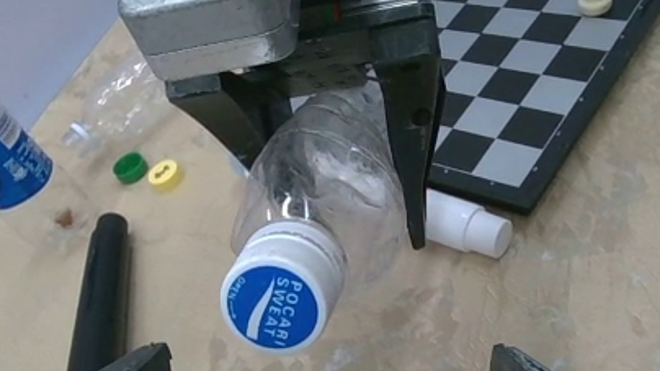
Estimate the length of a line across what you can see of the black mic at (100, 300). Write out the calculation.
Actual size ≈ 3.3 cm
Edge pixels: (80, 297), (127, 305)
Size in the image = √((127 - 80)² + (305 - 297)²) = 48 px
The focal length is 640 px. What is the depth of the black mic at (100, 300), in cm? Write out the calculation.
Distance = focal length × actual size / size in the image = 640 × 3.3 / 48 = 44.0 cm
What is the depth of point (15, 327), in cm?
51.1
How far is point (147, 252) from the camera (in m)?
0.52
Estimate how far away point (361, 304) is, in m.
0.42
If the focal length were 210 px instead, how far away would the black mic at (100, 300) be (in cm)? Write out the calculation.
Distance = focal length × actual size / size in the image = 210 × 3.3 / 48 = 14.4 cm
